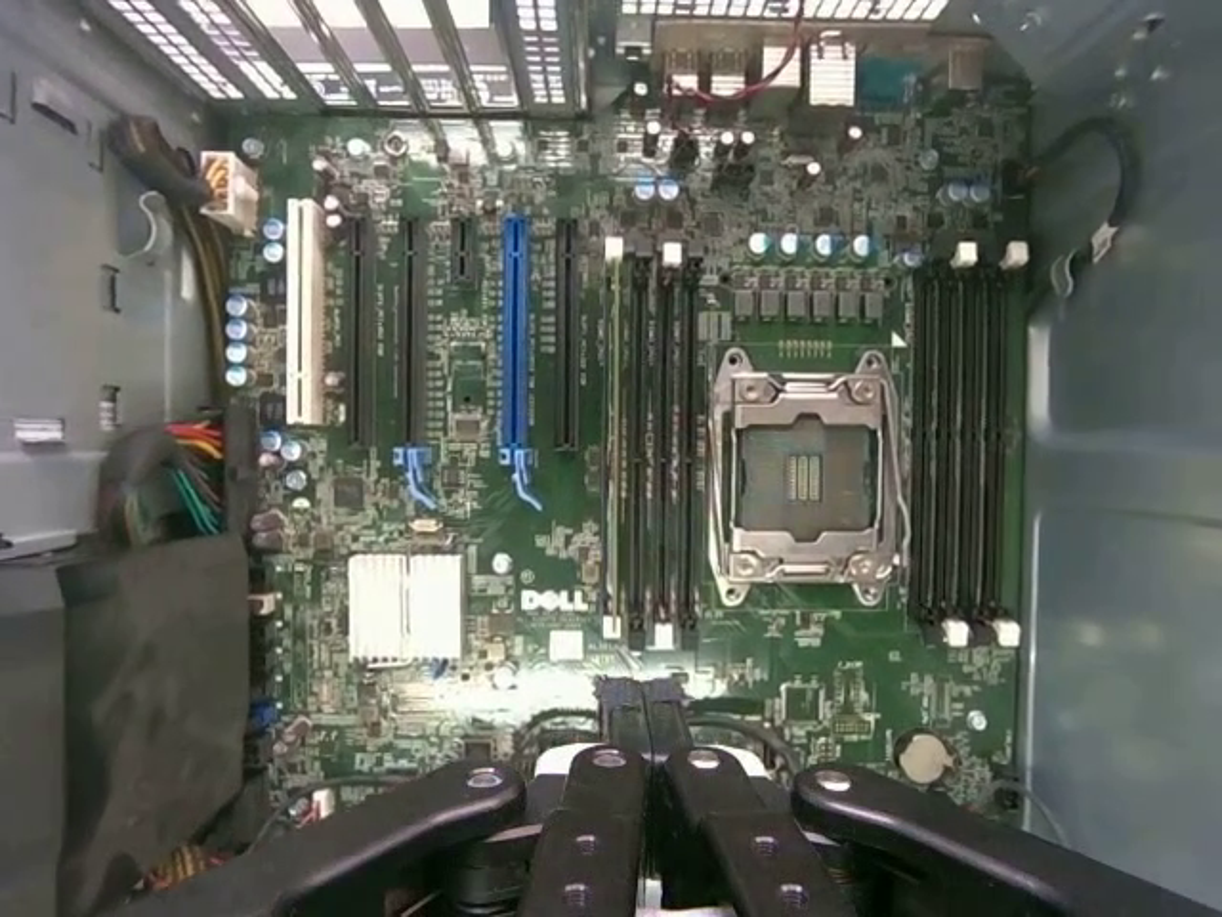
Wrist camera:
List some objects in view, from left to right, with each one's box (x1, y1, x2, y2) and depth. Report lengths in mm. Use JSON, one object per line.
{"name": "colored wire bundle", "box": [166, 420, 223, 535], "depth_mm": 267}
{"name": "green computer motherboard", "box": [233, 82, 1027, 799], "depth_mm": 302}
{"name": "white PCI slot", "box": [286, 199, 325, 426], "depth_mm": 287}
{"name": "black PCIe slot", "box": [346, 216, 378, 447], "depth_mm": 294}
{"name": "black PCIe slot", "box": [395, 218, 428, 445], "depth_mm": 295}
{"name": "black PCIe slot", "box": [451, 218, 477, 285], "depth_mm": 295}
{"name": "blue PCIe slot", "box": [498, 214, 542, 510], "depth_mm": 294}
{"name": "black PCIe slot", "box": [554, 218, 580, 451], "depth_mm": 303}
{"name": "black PCIe slot", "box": [622, 258, 651, 650], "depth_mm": 304}
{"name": "black PCIe slot", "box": [649, 266, 680, 623], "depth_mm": 298}
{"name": "black PCIe slot", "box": [666, 262, 703, 632], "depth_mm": 305}
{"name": "silver CPU socket", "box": [706, 348, 909, 608], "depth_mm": 305}
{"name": "black PCIe slot", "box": [981, 277, 1008, 611], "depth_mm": 305}

